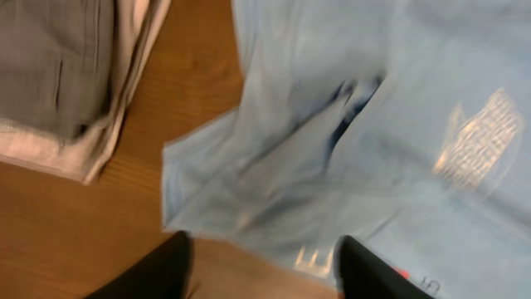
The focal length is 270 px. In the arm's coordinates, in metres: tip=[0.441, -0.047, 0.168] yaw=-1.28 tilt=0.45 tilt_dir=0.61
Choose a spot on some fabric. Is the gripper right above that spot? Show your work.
Fabric: pixel (294, 175)
Spot straight below the gripper: (290, 179)
Gap right in the image ~ 0.003 m
Gap up in the image ~ 0.003 m
Image right, in the arm's axes = (cos(yaw), sin(yaw)) = (cos(-1.28), sin(-1.28)) = (0.287, -0.958)
Image up, in the arm's axes = (-sin(yaw), cos(yaw)) = (0.958, 0.287)
Move = gap right * image right + gap up * image up = 0.003 * (0.287, -0.958) + 0.003 * (0.958, 0.287) = (0.004, -0.002) m
Target = tip + move = (0.441, -0.047) + (0.004, -0.002) = (0.445, -0.049) m
Distance to move = sqrt(0.004**2 + (-0.002)**2) = 0.004 m
Lined up (within 0.02 m)? 0.004 < 0.02, so yes
